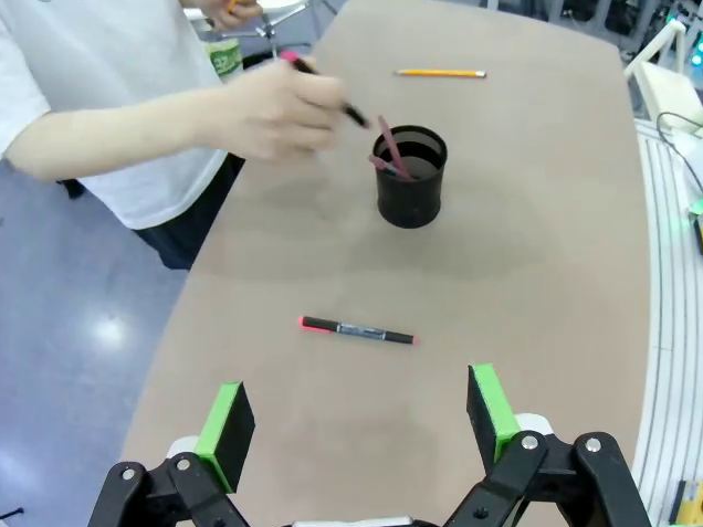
- Hey, which is nearer the camera, the surface at column 322, row 439 or the surface at column 323, row 299?
- The surface at column 322, row 439.
- How far into the scene is the surface at column 202, row 138, counting from the camera?
- Roughly 33.8 cm.
- What is the direct line distance between the surface at column 430, row 316 and the surface at column 433, row 227?
- Roughly 11.8 cm.
- Depth ordering question: the surface at column 269, row 412 in front of the surface at column 433, row 227 relative to the camera?
- Yes.
- Depth to the surface at column 434, row 324, please.
- Roughly 44.7 cm.
